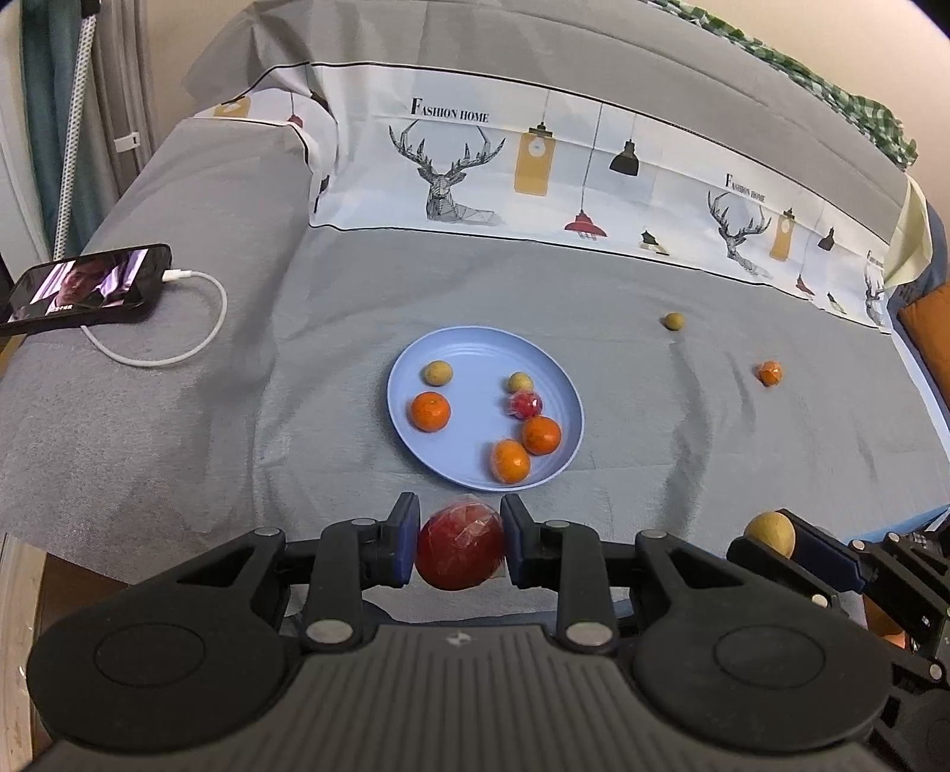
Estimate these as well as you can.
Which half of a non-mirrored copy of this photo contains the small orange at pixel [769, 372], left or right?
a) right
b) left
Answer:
a) right
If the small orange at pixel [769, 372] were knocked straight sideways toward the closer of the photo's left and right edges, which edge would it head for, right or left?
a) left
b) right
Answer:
b) right
